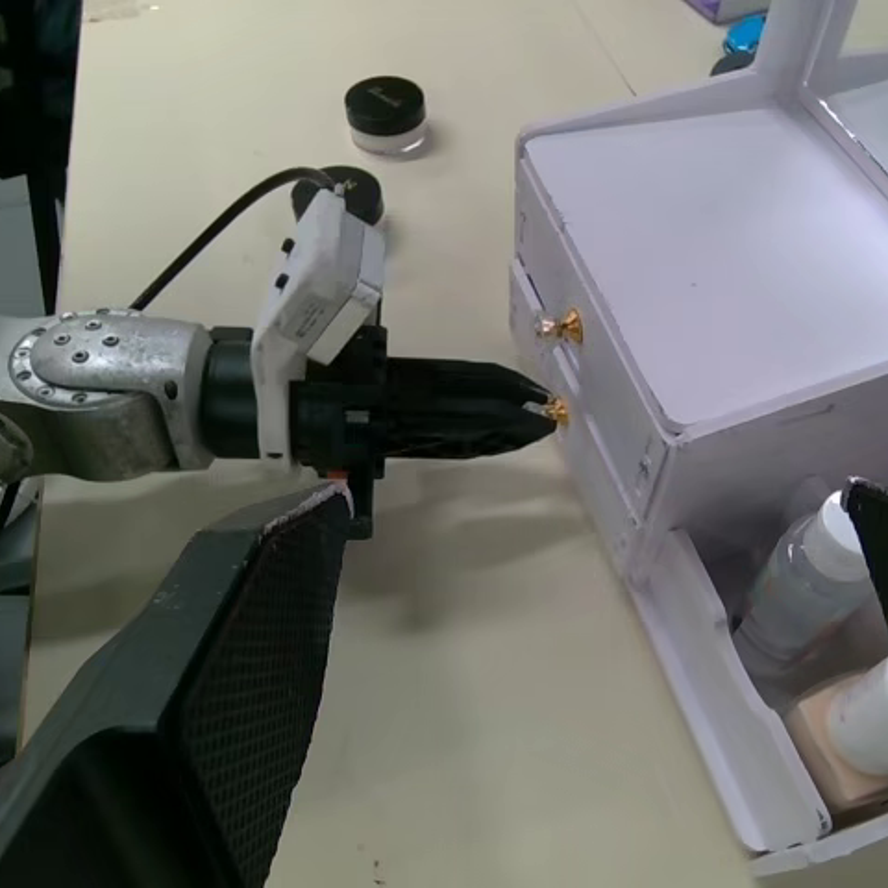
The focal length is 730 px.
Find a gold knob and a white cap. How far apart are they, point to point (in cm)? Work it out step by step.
Gold knob: pixel (568, 328), depth ≈ 27.6 cm
White cap: pixel (833, 546), depth ≈ 20.9 cm
Difference in the image plane ≈ 10.4 cm
Depth difference = 27.6 - 20.9 = 6.7 cm
Distance = √(difference in the image plane² + depth difference²) = √(10.4² + 6.7²) = 12.4 cm
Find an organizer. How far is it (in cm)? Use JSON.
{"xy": [807, 269], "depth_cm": 25.7}
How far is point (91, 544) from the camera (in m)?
0.319
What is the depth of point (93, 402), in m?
0.246
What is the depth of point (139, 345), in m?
0.257
